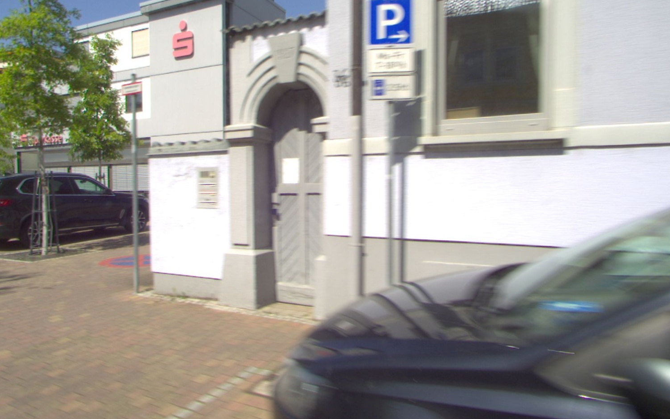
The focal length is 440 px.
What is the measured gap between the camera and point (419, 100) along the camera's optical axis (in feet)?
13.8

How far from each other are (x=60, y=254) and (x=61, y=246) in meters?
1.24

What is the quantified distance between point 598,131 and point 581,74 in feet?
1.56

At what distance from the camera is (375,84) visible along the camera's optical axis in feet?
13.2

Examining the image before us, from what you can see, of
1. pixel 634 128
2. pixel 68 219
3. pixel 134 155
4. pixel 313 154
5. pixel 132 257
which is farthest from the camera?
pixel 134 155

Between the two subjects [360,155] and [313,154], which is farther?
[313,154]

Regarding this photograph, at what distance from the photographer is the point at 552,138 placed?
12.4 ft

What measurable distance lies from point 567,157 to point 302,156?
9.21 ft

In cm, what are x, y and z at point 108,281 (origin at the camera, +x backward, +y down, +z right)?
(-646, 104, -342)

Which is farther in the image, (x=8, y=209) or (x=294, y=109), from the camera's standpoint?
(x=8, y=209)

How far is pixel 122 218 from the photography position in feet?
40.7

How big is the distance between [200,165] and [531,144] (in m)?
3.77

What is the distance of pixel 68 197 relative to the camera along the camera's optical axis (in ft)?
36.0

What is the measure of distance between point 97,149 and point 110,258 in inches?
323

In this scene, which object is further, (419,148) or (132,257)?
(132,257)

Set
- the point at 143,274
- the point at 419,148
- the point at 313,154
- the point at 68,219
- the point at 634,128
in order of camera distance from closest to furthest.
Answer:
the point at 634,128 → the point at 419,148 → the point at 313,154 → the point at 143,274 → the point at 68,219

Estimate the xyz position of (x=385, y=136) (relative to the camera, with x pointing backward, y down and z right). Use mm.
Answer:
(-4372, -697, 495)

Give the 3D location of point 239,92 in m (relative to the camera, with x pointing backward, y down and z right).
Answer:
(-5.26, -1.37, -1.17)

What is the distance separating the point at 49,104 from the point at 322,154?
26.8 ft

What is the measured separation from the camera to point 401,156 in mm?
4379

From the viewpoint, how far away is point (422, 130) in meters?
4.25

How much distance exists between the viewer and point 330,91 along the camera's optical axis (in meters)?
4.65

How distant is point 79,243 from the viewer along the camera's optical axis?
1058cm
